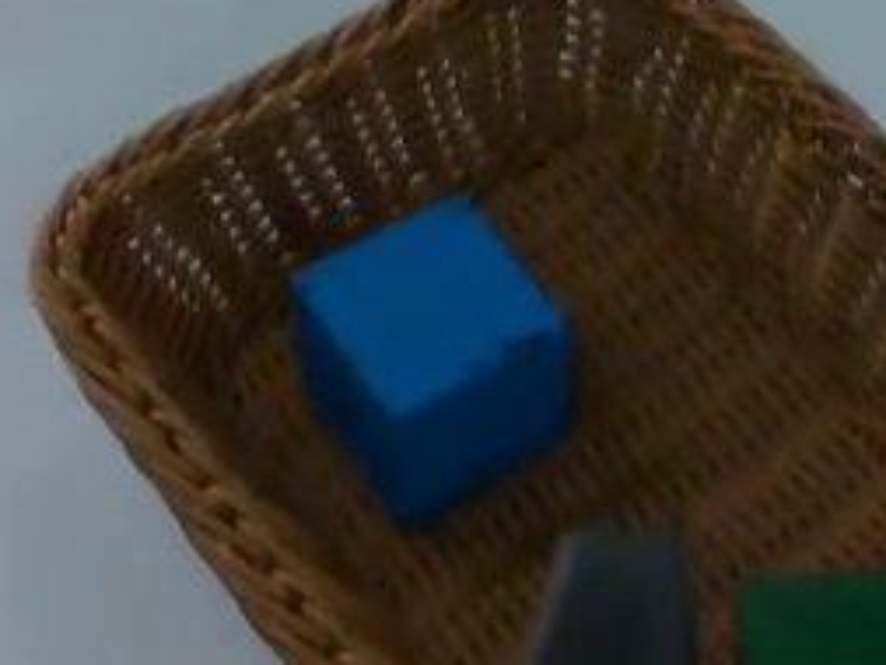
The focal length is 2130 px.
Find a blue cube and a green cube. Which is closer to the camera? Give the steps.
Blue cube: pixel (432, 348), depth ~ 50.2 cm
Green cube: pixel (859, 663), depth ~ 44.9 cm
Depths: 44.9 < 50.2
Closer: green cube
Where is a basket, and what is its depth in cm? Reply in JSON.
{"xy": [828, 372], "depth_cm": 55.6}
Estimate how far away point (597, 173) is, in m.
0.598
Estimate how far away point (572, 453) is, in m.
0.542
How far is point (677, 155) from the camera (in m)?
0.587
